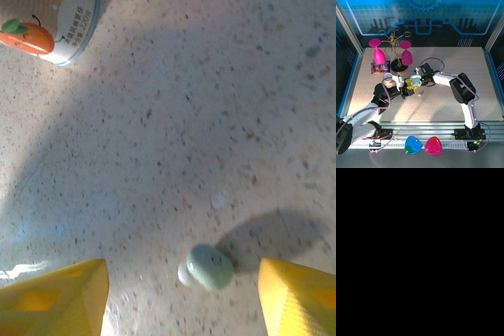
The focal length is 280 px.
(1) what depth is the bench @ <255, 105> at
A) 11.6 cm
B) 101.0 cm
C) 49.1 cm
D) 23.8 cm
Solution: A)
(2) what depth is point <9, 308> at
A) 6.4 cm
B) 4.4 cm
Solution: A)
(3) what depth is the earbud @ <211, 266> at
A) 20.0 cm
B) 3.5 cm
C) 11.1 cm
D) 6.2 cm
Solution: C)
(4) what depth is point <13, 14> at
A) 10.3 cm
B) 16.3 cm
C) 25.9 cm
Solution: B)
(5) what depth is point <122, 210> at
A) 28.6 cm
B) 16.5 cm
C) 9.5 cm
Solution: B)
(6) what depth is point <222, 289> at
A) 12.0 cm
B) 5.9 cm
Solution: A)
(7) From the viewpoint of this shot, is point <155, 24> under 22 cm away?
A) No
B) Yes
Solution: B)
